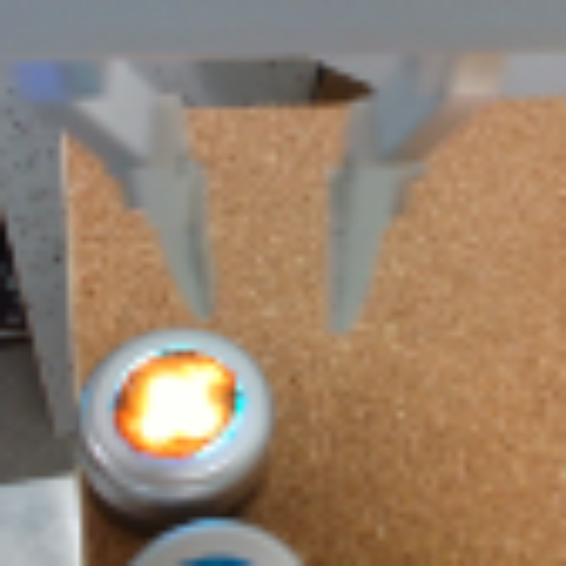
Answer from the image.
The point at 380,380 sits 303 millimetres from the camera.
In this image, the depth of the point at 468,515 is roughly 270 millimetres.
Comparing the point at 522,144 with the point at 245,84, the nearer to the camera is the point at 522,144.
A straight line from the point at 380,380 to the point at 468,515 would be 64 millimetres long.
